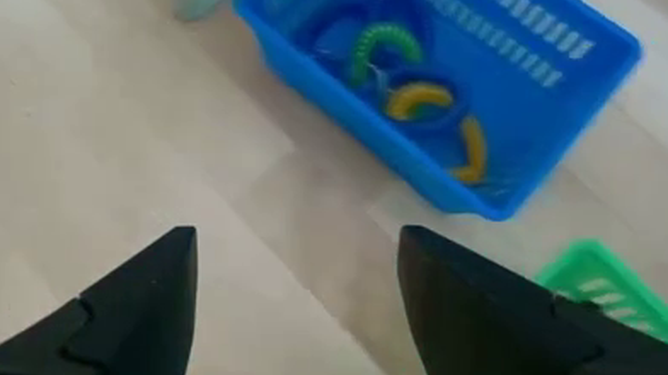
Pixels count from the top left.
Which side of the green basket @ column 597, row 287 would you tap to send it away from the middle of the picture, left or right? left
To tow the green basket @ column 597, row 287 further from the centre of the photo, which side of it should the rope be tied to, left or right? right
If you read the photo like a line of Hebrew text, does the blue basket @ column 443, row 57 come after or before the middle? before
